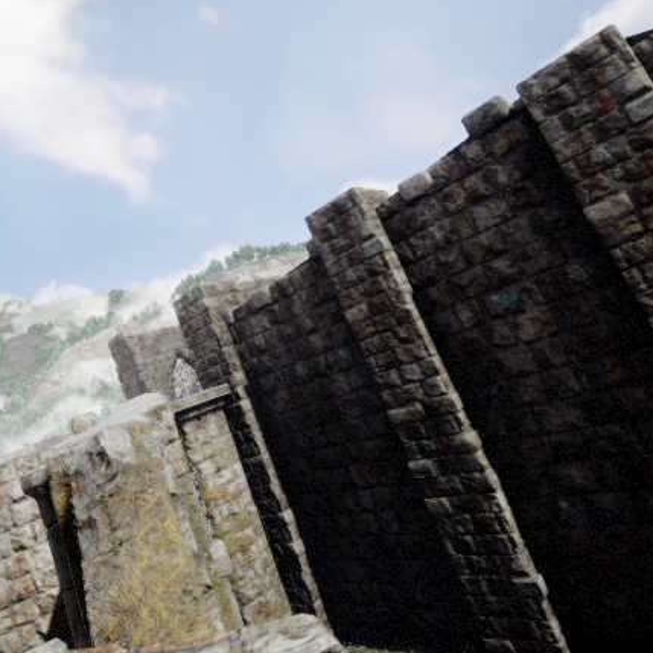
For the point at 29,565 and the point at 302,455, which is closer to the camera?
the point at 29,565

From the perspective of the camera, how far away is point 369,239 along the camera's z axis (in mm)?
8896

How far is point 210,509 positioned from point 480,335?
21.5 feet

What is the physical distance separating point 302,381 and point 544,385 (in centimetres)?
485

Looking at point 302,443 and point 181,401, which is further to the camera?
point 302,443

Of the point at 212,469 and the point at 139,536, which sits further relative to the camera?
the point at 212,469

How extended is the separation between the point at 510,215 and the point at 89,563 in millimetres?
7272

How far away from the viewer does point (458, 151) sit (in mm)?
8137

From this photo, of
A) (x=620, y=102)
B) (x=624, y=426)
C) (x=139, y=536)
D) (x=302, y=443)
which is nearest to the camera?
(x=139, y=536)

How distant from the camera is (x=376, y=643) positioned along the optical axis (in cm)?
1080

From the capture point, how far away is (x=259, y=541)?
11.0 m

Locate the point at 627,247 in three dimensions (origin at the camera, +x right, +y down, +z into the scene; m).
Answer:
(3.93, -1.07, 6.79)

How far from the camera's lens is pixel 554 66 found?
22.4ft

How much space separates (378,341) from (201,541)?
5046mm

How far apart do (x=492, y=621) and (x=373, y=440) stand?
134 inches

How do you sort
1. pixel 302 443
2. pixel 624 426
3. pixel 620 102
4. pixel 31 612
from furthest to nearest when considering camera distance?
pixel 302 443
pixel 31 612
pixel 624 426
pixel 620 102

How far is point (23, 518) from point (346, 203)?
8.39 metres

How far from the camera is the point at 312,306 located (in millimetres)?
10394

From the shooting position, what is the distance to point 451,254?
852 cm

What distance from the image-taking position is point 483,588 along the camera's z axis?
8818 millimetres

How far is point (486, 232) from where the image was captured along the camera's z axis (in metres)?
8.14

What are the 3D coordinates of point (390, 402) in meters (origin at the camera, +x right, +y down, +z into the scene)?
(1.13, 1.37, 9.23)

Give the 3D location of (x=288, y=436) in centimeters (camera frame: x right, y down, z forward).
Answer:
(-93, 249, 1142)
